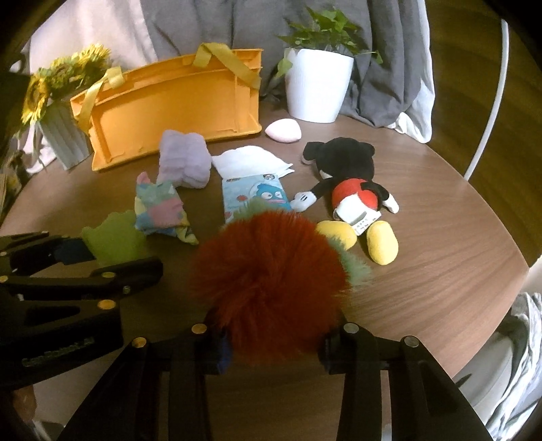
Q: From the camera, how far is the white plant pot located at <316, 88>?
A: ~31.3 cm
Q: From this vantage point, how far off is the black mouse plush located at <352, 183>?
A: ~16.5 cm
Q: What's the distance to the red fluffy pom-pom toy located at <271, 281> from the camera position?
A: ~7.0 cm
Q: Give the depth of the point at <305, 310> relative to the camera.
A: ~6.9 cm
